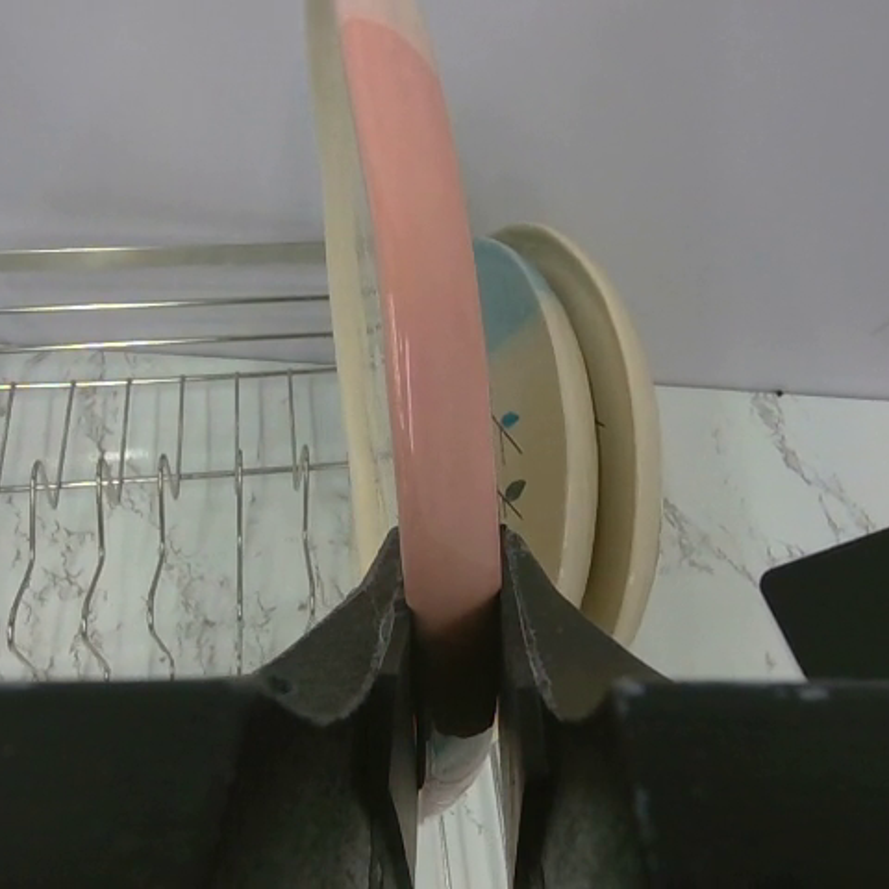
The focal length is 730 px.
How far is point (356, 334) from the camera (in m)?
0.256
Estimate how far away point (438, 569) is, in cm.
9.9
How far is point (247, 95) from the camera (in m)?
0.277
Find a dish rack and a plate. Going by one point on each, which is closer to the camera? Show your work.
Dish rack: at (117, 504), depth ≈ 40.0 cm
Plate: at (628, 476), depth ≈ 21.4 cm
Compare the depths: 21.4 < 40.0
Closer to the camera: plate
